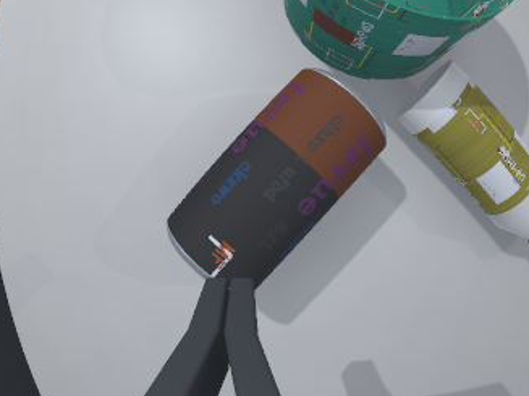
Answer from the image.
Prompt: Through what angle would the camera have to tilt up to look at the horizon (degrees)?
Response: 86

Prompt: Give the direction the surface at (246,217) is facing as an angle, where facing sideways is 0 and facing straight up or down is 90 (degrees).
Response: 87

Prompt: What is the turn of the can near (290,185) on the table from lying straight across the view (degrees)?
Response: 48

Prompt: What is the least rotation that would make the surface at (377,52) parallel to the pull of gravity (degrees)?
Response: 1

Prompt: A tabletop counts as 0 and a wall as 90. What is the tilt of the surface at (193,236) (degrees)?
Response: 21

